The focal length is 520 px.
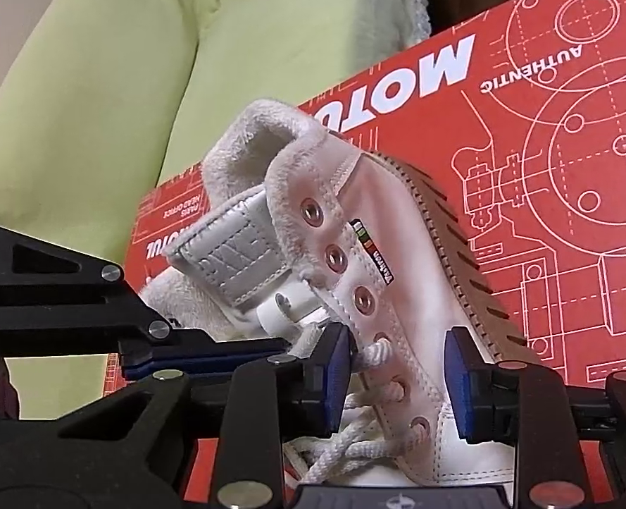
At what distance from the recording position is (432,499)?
54mm

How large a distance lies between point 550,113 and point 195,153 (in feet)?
3.183

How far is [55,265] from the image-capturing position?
0.557 feet

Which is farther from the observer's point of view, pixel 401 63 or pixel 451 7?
pixel 451 7

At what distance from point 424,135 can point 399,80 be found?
59 millimetres

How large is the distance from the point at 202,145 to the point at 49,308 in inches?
39.91

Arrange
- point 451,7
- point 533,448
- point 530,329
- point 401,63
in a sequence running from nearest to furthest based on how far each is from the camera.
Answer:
point 533,448 → point 530,329 → point 401,63 → point 451,7

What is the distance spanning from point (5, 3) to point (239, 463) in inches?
69.12

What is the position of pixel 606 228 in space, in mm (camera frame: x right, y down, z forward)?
(134, -11, 214)

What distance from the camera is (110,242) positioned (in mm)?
1134

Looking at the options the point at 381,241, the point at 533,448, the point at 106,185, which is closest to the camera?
the point at 533,448

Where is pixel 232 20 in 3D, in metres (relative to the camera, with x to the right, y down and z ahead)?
(-0.237, -0.628, 1.324)

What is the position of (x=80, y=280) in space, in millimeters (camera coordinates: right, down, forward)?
(-80, 10, 167)

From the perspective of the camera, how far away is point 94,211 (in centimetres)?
111.2

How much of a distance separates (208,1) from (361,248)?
152.7cm

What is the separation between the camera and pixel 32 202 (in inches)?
39.67

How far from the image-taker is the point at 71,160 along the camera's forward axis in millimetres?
1089

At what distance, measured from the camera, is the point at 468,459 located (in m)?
0.173

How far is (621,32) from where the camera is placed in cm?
23.4

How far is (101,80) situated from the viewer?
1171 mm

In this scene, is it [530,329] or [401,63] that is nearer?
[530,329]

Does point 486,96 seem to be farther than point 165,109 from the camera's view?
No

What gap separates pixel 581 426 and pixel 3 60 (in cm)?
165.3
